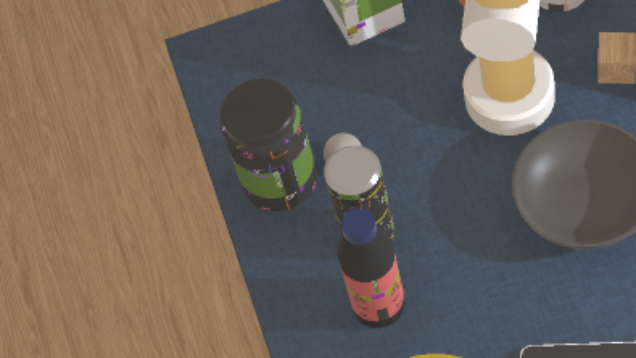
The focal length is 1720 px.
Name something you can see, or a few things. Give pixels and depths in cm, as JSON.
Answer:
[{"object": "bottle", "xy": [369, 270], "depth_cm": 156.1}, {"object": "can", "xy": [358, 186], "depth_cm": 158.6}]

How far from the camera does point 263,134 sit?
162.5cm

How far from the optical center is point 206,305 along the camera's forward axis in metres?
2.487

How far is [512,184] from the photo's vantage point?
1.673 meters

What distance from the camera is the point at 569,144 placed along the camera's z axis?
1711mm

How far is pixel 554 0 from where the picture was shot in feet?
5.880
